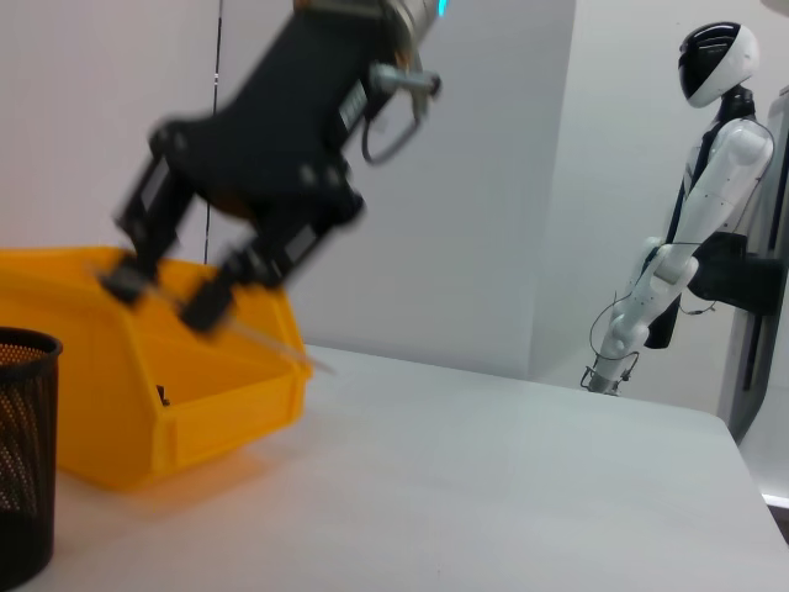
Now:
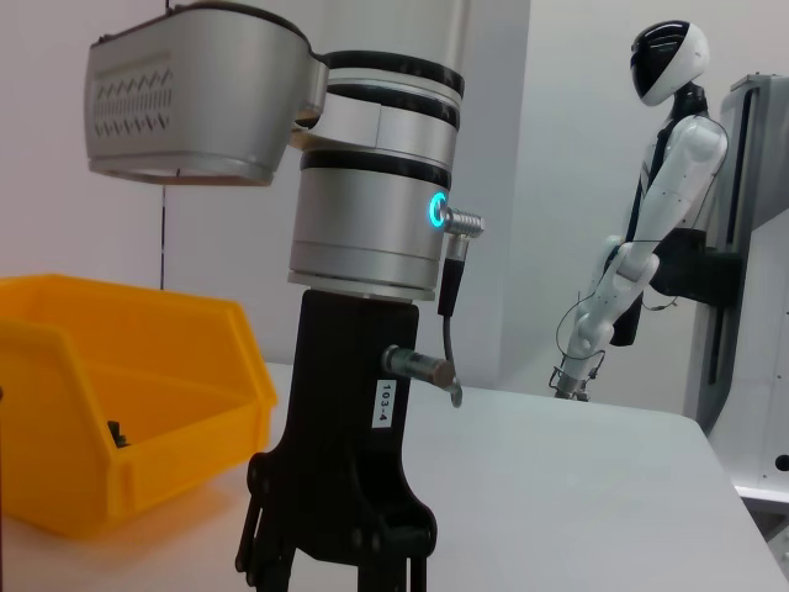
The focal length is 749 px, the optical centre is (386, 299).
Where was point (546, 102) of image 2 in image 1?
[591, 101]
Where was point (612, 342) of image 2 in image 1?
[646, 344]
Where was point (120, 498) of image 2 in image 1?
[164, 453]
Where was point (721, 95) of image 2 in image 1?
[770, 99]
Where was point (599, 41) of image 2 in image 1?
[648, 40]
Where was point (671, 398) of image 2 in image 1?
[704, 402]
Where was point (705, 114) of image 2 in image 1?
[752, 117]
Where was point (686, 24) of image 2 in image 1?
[737, 25]
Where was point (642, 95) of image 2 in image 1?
[689, 96]
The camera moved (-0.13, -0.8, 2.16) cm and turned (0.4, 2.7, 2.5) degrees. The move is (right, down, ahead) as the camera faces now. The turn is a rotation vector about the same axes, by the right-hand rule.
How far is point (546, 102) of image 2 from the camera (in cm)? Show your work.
Same point in image 1: (591, 101)
Lens distortion: small
Corrected for the turn = (591, 101) rotated by (-0.4, -2.7, -2.5) degrees = (545, 101)
Parallax in x = 545 − 546 = -1 px, too small to triangulate
Depth by eye ≈ 232.7 cm
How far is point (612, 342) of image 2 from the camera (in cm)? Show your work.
Same point in image 1: (646, 344)
Lens distortion: small
Corrected for the turn = (646, 344) rotated by (-0.4, -2.7, -2.5) degrees = (609, 338)
Parallax in y = 338 − 342 = -4 px, too small to triangulate
Depth by eye ≈ 197.8 cm
